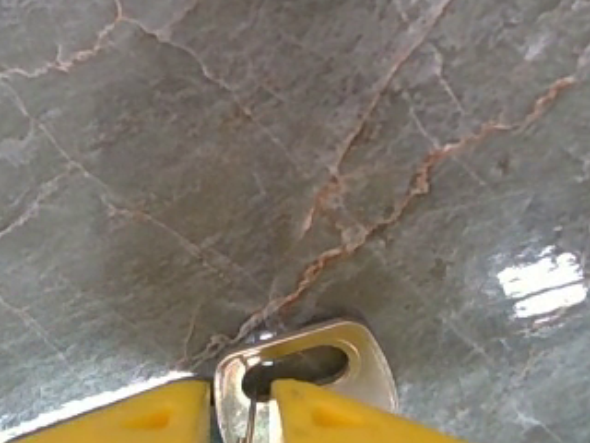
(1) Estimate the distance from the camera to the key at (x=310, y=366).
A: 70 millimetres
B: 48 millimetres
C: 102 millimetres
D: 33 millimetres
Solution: C
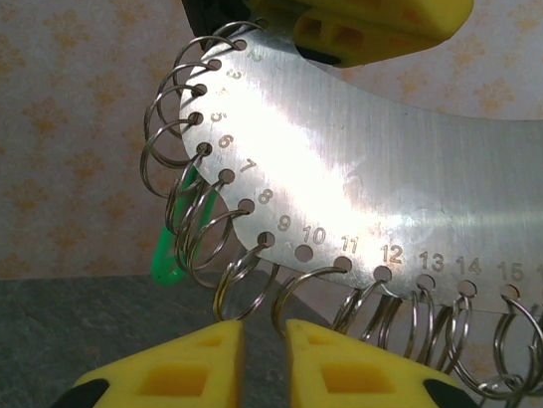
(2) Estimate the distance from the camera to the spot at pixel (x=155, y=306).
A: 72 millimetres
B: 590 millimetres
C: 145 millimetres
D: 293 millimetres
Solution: B
